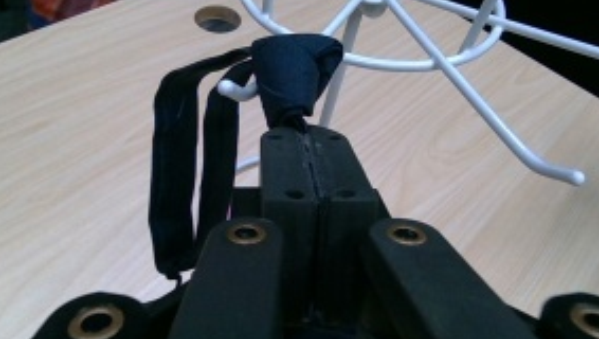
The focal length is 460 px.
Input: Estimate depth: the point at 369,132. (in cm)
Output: 41.7 centimeters
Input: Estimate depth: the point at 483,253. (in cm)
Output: 36.1 centimeters
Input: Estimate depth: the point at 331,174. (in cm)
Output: 9.5 centimeters
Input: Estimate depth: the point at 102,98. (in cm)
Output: 38.7 centimeters
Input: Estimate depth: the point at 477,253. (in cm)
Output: 35.9 centimeters
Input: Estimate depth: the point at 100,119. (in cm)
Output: 37.3 centimeters
